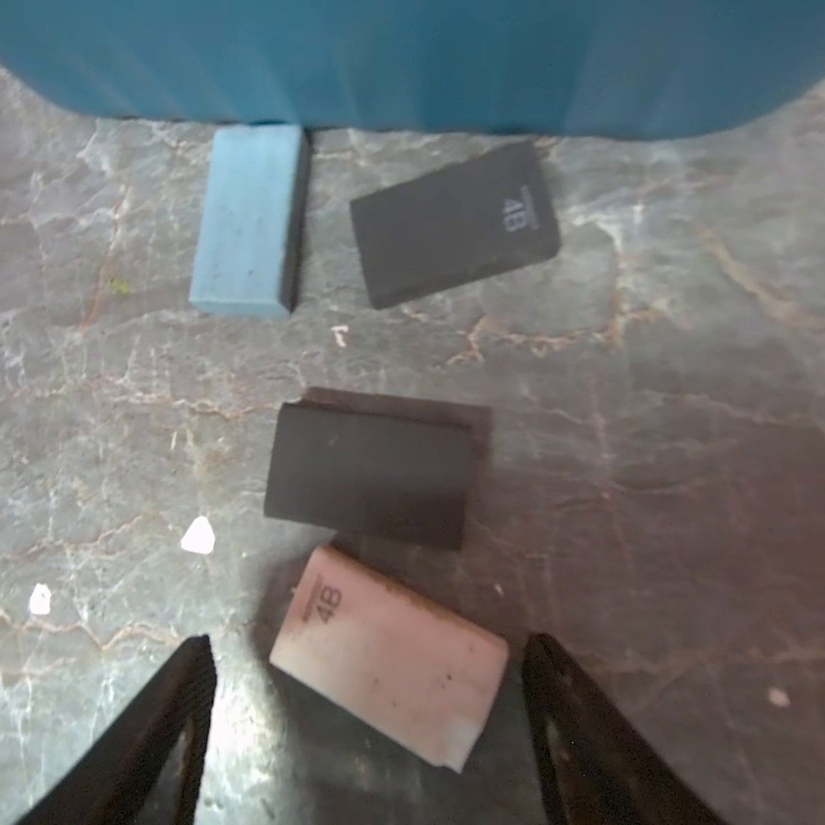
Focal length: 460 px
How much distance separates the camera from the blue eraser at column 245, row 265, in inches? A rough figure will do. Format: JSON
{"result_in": 5}

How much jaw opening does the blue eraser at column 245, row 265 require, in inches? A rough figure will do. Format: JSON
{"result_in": 1}

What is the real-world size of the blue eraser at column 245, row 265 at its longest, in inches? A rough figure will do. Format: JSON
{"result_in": 2}

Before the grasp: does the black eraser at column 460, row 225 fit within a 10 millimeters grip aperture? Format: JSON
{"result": false}

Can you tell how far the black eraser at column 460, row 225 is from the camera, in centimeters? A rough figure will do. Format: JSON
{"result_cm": 10}

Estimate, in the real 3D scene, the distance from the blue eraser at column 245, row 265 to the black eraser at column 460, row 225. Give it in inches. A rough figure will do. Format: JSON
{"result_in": 2}

